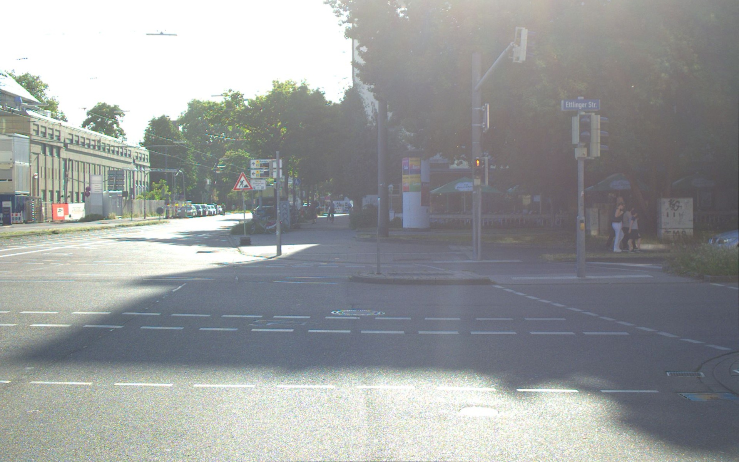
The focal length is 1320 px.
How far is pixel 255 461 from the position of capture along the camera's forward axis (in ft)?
26.7

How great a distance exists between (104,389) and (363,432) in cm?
292

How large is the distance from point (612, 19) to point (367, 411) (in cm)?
3487

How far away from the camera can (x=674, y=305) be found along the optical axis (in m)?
20.3

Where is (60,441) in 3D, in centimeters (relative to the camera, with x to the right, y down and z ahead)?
(-204, 142, 877)

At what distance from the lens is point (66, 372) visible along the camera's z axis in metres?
12.2

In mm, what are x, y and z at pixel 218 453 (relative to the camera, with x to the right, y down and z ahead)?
(-935, 1424, 8314)

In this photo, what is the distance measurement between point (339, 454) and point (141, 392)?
3089mm

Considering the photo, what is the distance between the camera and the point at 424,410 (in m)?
10.3

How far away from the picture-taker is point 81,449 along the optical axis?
8379 millimetres

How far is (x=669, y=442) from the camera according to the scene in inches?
361

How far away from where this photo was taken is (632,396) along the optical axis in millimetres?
11293

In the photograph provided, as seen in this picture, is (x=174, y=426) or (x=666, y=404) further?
(x=666, y=404)

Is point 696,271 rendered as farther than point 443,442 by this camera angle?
Yes

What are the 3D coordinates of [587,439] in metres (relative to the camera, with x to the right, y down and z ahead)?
(1.53, 1.48, 9.19)

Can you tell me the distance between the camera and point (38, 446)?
337 inches

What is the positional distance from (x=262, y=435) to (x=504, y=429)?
1.80m

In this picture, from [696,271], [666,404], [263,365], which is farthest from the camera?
[696,271]

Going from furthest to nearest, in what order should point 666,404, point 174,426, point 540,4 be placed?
point 540,4
point 666,404
point 174,426

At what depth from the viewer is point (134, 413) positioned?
32.4ft

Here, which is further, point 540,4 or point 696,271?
point 540,4

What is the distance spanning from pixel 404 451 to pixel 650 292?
14792mm

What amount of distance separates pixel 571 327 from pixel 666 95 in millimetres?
28176
